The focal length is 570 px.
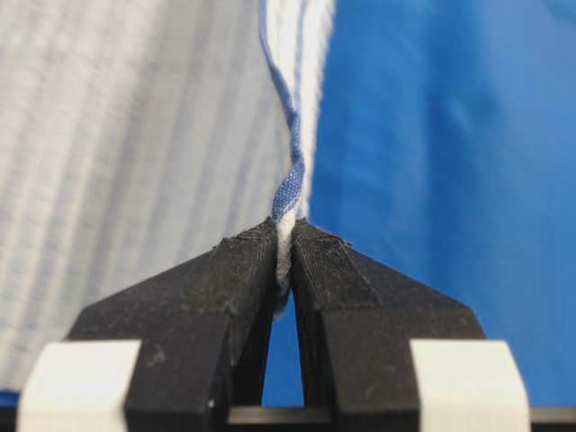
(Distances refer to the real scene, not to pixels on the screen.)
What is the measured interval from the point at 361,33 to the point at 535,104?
0.109 meters

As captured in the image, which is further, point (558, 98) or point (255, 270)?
point (558, 98)

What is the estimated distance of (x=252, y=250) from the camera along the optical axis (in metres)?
0.122

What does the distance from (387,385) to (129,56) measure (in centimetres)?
28.6

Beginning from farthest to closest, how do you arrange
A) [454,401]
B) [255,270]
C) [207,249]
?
1. [207,249]
2. [255,270]
3. [454,401]

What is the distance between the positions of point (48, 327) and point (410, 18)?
26.7cm

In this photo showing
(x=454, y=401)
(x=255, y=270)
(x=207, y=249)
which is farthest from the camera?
(x=207, y=249)

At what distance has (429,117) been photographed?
1.039 feet

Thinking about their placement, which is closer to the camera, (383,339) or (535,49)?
(383,339)

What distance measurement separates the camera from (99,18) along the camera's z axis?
32.7 cm

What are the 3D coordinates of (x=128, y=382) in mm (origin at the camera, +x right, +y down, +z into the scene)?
(-19, 21, 71)

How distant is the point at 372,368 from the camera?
75mm

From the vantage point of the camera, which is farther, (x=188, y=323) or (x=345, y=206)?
(x=345, y=206)

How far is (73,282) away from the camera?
261 mm

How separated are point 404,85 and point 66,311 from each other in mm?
215

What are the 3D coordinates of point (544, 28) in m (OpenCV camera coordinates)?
(0.166, -0.114, 0.354)

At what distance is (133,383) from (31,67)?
0.929 ft

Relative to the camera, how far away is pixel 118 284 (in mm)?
260

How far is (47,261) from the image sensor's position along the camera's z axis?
0.870 feet

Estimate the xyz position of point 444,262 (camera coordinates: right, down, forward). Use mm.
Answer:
(81, 24, 278)

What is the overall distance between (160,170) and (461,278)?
157mm

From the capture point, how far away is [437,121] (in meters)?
0.316

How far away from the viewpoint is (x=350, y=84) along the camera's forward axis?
32.3 centimetres
